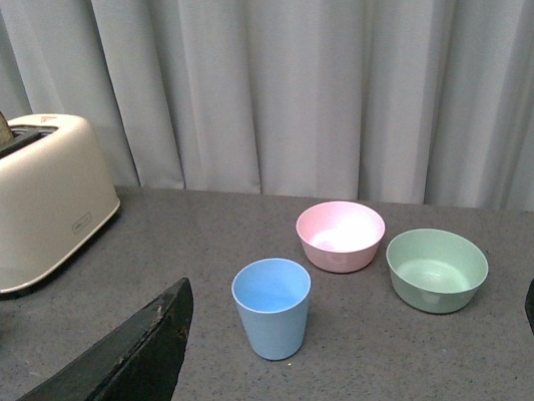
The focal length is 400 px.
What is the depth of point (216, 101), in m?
0.611
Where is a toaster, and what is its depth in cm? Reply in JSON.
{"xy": [55, 189], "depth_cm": 51.5}
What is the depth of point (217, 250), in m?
0.574
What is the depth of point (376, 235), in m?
0.553
